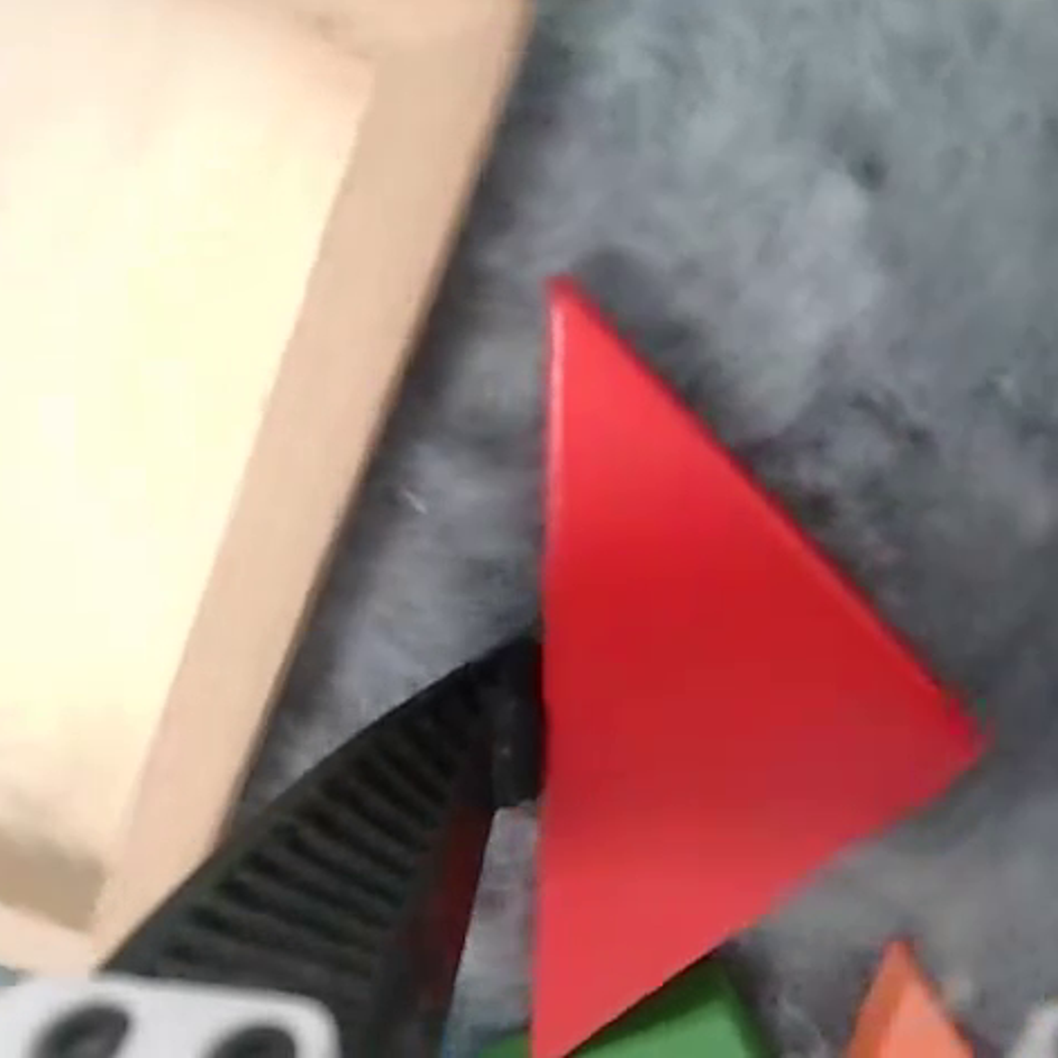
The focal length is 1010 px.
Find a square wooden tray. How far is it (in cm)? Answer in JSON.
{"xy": [169, 203], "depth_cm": 9.7}
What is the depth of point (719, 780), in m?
0.11
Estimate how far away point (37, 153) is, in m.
0.10
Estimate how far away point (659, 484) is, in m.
0.10
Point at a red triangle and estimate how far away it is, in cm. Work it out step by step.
Pixel: (742, 722)
Edges: (544, 669), (928, 678)
Size in pixels = √((928 − 544)² + (678 − 669)²) = 384 px
True size ≈ 4.1 cm
Distance = focal length × true size ÷ size in pixels = 1010 × 4.1 ÷ 384 = 10.8 cm
